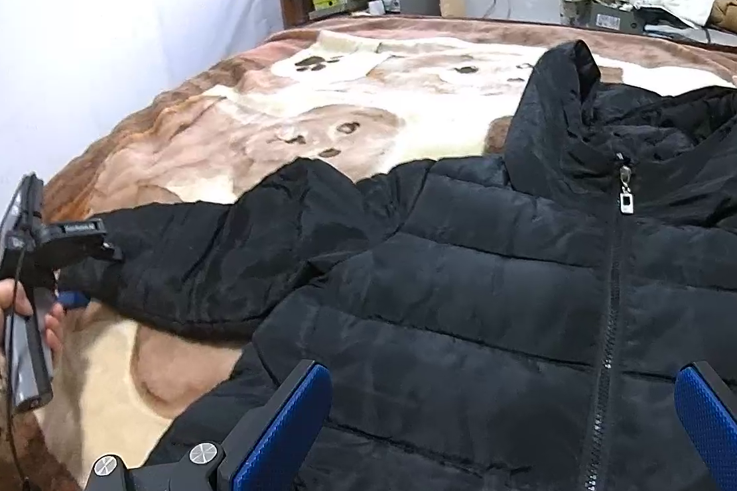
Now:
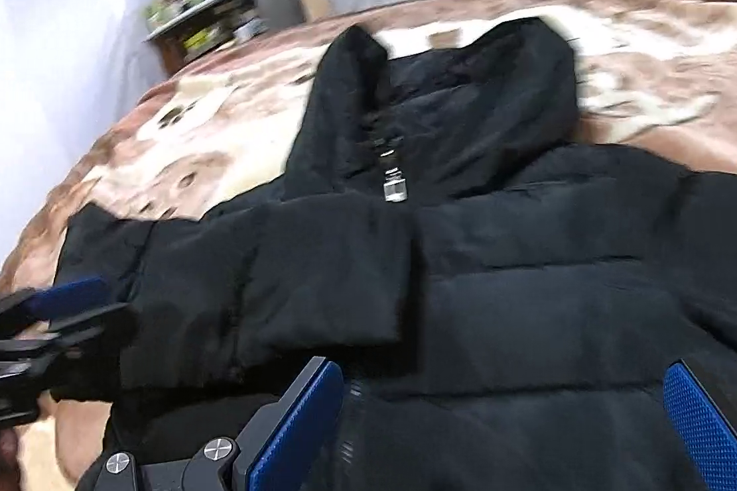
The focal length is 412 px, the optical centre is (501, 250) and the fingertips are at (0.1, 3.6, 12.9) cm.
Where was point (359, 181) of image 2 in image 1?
[591, 185]
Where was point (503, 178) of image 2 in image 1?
[717, 218]
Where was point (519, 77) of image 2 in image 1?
[733, 139]
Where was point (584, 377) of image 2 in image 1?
out of view
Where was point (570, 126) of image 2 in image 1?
out of view
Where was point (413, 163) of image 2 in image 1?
[642, 184]
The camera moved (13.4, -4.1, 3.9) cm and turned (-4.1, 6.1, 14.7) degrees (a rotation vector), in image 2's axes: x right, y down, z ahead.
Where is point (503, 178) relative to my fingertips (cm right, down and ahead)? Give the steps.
Same point in image 1: (717, 218)
Lens distortion: too large to triangulate
Depth by eye ≈ 29.9 cm
Right of the camera = (x - centre x) * depth / focal length = (503 - 501) * 29.9 / 412 = 0.1 cm
Down from the camera = (y - centre y) * depth / focal length = (178 - 250) * 29.9 / 412 = -5.2 cm
From the fingertips = (right, down, depth) - fingertips = (0.1, -5.2, 29.9) - (0.1, 3.6, 12.9) = (0.0, -8.8, 17.0) cm
Would closing now pinch that exact spot? no
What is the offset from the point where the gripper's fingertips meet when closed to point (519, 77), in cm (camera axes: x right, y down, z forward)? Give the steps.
Same point in image 1: (733, 139)
Lens distortion: too large to triangulate
Depth by eye ≈ 31.7 cm
Right of the camera ≈ 1.5 cm
Down from the camera ≈ -14.2 cm
From the fingertips = (right, down, depth) - fingertips = (1.5, -14.2, 31.7) - (0.1, 3.6, 12.9) = (1.4, -17.8, 18.8) cm
Would closing now pinch that exact spot? no
